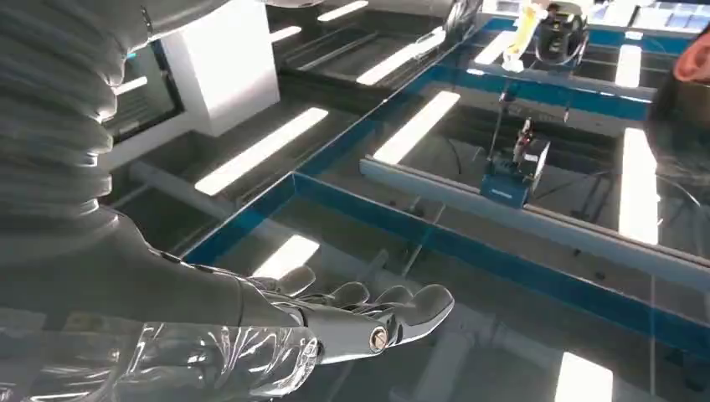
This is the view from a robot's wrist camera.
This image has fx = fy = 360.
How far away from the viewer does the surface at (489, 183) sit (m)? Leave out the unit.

2.25

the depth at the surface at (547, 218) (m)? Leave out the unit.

2.24

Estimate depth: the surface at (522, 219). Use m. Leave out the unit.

2.31

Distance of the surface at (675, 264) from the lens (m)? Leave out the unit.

1.93

